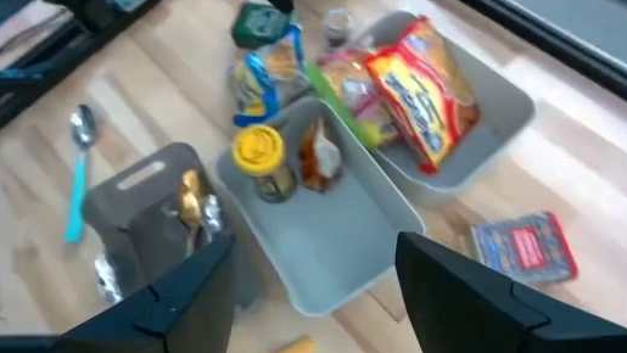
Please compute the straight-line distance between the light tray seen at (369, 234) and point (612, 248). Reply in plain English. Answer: Roughly 23.9 cm.
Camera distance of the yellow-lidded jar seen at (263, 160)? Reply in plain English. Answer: The camera is 36.5 cm from the yellow-lidded jar seen at (263, 160).
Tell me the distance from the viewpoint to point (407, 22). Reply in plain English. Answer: About 45.5 cm from the camera.
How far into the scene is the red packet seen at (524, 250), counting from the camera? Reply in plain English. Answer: Estimated at 37.7 cm.
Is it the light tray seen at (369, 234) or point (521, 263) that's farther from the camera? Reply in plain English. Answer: The light tray seen at (369, 234), by depth.
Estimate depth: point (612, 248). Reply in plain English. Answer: The depth is 41.1 cm.
